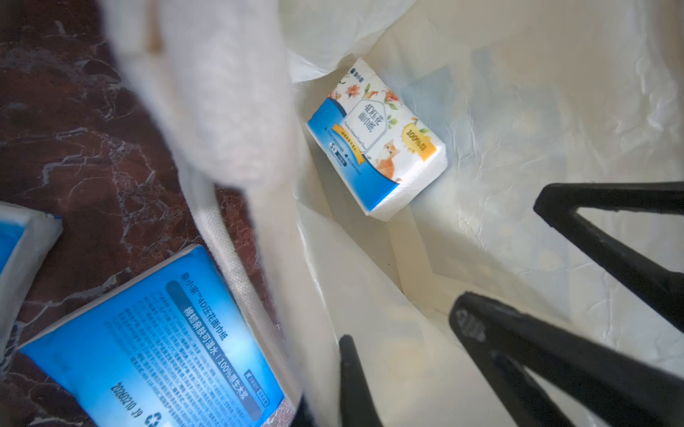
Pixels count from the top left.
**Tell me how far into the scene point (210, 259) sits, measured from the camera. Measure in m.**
0.169 metres

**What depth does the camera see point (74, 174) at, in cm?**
17.9 centimetres

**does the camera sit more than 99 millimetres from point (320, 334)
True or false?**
False

